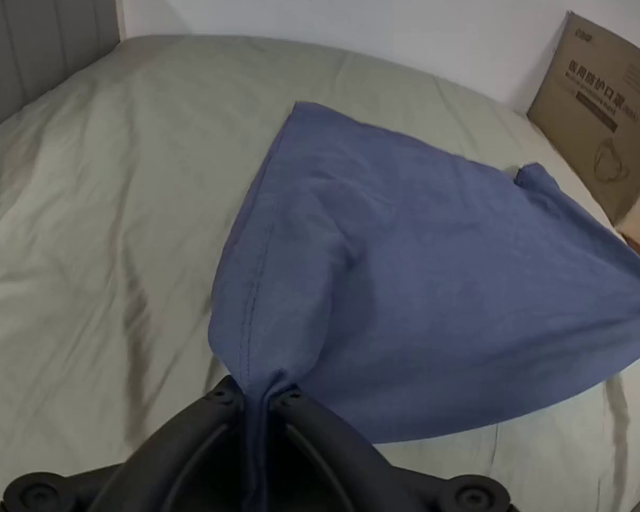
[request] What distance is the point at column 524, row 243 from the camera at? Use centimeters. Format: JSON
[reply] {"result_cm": 32.9}
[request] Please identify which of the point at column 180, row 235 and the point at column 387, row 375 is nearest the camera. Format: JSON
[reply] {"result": "point at column 387, row 375"}
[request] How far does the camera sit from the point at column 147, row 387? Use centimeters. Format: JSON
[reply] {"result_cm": 16.6}
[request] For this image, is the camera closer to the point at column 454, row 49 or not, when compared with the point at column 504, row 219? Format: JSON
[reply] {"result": false}
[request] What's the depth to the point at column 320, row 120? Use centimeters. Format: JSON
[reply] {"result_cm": 39.9}
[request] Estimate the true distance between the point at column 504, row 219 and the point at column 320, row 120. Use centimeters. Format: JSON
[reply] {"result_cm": 28.1}
